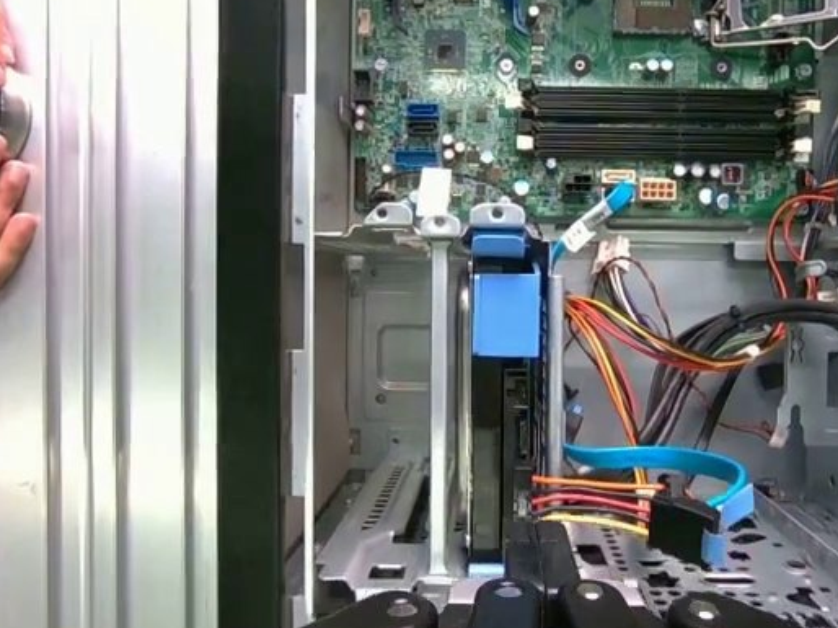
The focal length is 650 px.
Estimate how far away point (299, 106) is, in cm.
19.3
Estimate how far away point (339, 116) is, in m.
0.32
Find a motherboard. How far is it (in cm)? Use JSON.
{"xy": [537, 57], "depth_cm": 34.1}
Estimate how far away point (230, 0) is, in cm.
18.6
